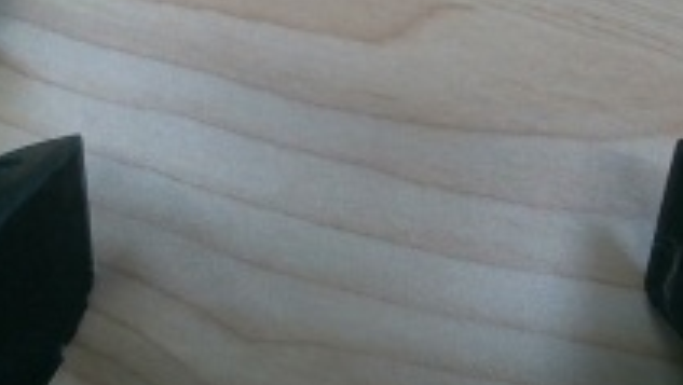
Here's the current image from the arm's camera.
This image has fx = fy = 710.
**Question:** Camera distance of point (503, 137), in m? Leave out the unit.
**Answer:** 0.112

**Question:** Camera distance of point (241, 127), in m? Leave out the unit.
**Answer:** 0.111

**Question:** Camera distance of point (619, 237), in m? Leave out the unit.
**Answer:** 0.105

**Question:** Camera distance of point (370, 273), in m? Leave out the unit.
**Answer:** 0.102

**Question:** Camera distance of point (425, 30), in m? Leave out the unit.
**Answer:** 0.119

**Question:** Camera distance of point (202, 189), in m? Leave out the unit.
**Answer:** 0.107

